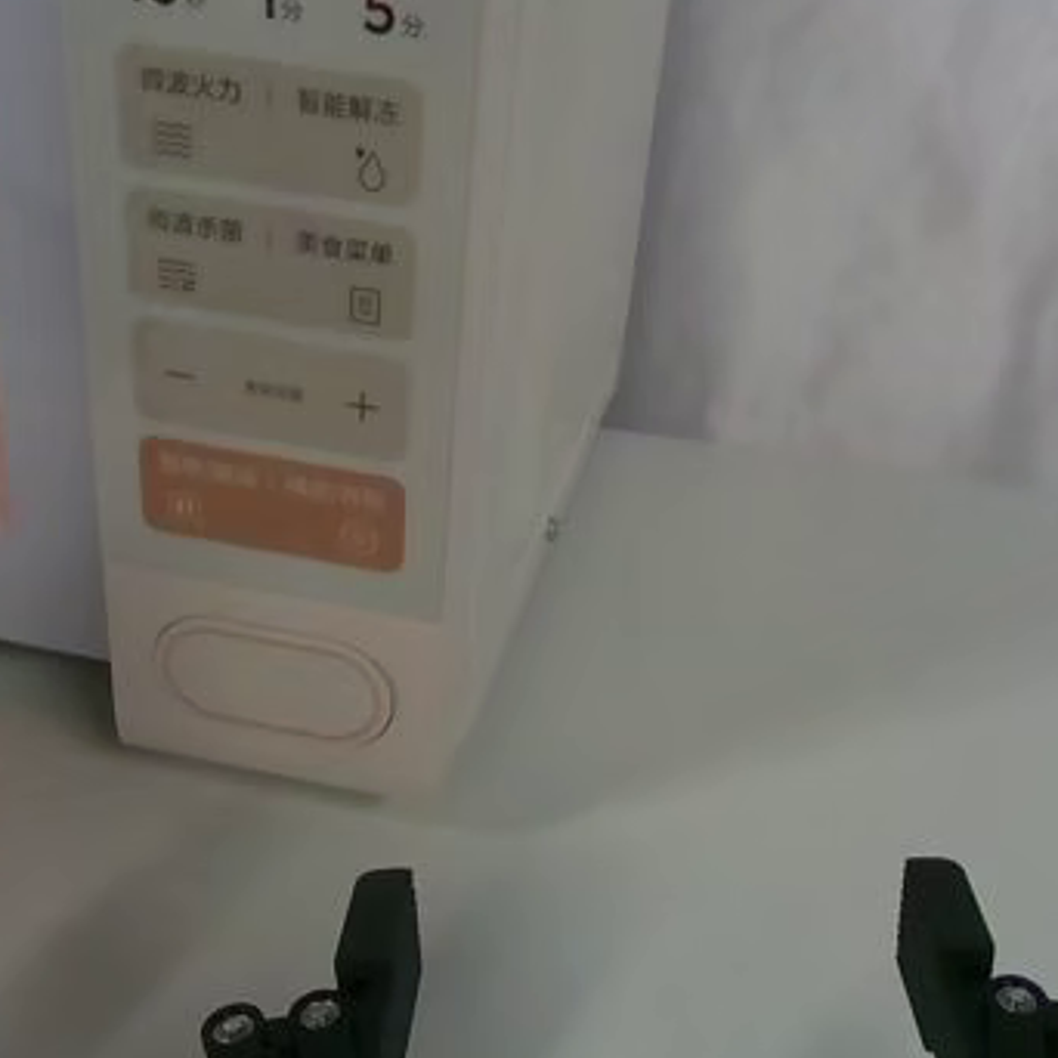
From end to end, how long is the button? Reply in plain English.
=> The span of the button along its longest direction is 2.2in.
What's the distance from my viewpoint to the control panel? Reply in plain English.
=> The z-distance from the camera to the control panel is 9.1in.
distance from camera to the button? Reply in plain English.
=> Looking through the camera, the button is about 11.0in away.
